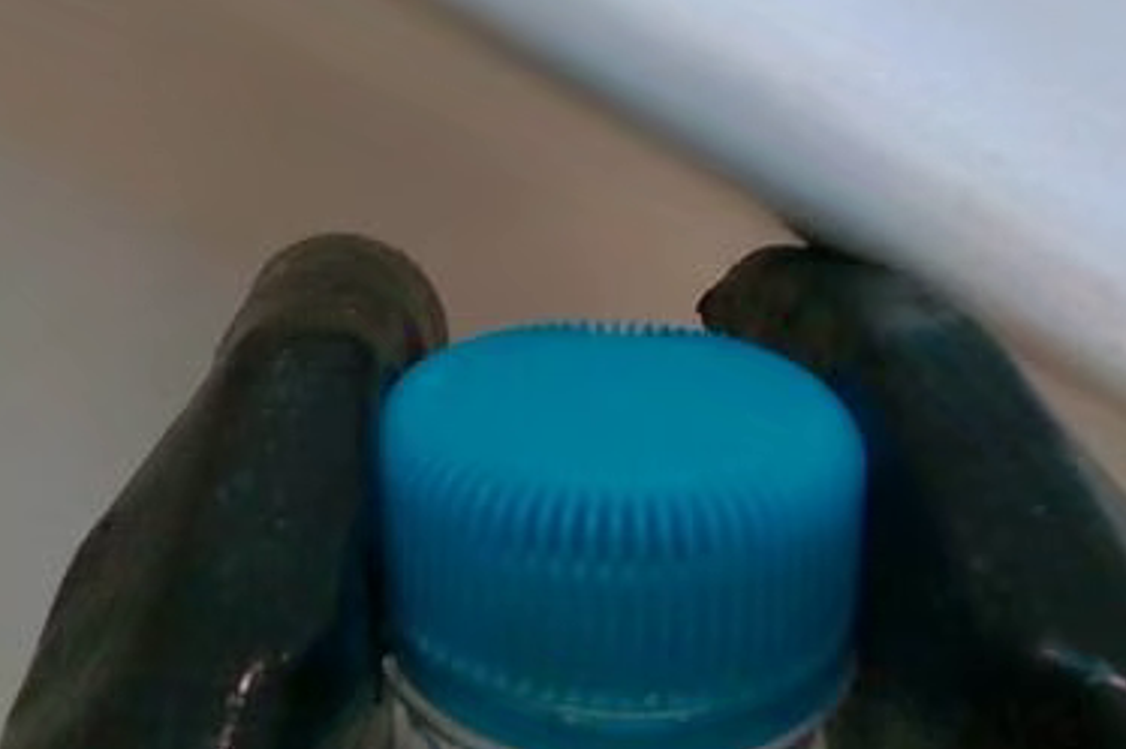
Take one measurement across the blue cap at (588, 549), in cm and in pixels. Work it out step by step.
True size ≈ 2.6 cm
Endpoints: (382, 539), (855, 562)
Size in pixels = √((855 - 382)² + (562 - 539)²) = 474 px
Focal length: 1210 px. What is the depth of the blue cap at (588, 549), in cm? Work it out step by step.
Distance from the camera = focal length · true size / size in pixels = 1210 · 2.6 / 474 = 6.6 cm
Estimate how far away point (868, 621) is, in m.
0.068
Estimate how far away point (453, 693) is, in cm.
6.5
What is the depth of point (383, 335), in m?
0.079
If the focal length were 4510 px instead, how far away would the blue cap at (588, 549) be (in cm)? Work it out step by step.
Distance from the camera = focal length · true size / size in pixels = 4510 · 2.6 / 474 = 24.7 cm
